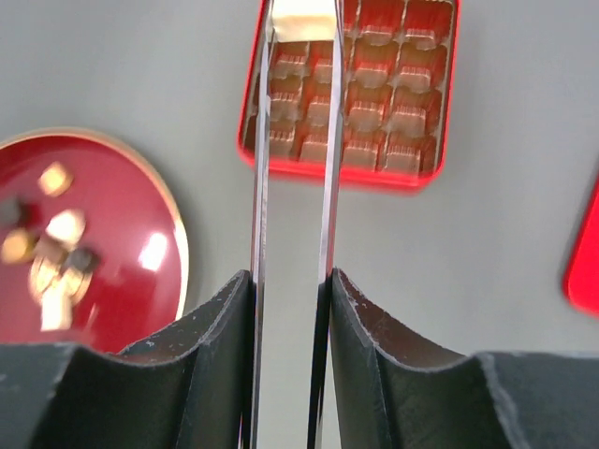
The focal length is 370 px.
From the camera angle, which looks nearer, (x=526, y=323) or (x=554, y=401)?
(x=554, y=401)

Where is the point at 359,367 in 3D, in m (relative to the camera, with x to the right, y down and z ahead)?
(0.011, 0.025, 0.066)

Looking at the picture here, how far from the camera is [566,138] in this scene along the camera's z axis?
35.5cm

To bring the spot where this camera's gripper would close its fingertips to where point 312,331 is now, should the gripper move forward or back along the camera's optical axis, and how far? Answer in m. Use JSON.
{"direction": "forward", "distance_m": 0.209}

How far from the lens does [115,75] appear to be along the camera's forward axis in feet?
1.36

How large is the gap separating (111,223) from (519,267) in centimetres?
41.4

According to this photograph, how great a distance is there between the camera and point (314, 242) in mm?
369

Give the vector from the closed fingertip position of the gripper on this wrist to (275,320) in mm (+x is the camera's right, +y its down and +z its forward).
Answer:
(-20, 72, 214)

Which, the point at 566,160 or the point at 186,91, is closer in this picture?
the point at 566,160

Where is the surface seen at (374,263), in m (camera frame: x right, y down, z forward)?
(0.074, 0.035, 0.360)

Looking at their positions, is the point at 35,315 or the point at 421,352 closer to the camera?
the point at 421,352

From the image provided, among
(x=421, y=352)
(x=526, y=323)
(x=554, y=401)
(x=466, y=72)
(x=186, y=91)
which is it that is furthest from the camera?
(x=186, y=91)

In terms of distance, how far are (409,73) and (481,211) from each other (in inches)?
6.19

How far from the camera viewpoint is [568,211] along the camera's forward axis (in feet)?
1.14

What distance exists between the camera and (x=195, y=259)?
37.9 centimetres

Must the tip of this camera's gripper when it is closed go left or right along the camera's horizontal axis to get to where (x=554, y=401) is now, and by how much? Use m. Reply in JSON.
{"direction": "right", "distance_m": 0.026}

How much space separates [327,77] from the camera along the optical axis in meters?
0.38

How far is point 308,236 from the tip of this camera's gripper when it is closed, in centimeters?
22.1

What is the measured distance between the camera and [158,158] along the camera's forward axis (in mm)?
397

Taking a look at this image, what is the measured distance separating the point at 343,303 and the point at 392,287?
26.3 centimetres

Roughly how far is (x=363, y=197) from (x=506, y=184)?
140 mm

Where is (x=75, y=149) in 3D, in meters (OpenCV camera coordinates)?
(-0.248, -0.087, 0.403)

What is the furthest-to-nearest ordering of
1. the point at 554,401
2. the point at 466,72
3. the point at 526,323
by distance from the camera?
the point at 466,72 > the point at 526,323 > the point at 554,401

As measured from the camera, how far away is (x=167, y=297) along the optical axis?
0.37m

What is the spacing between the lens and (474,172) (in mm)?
360

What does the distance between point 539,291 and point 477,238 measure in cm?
7.3

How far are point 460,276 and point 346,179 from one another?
0.476 ft
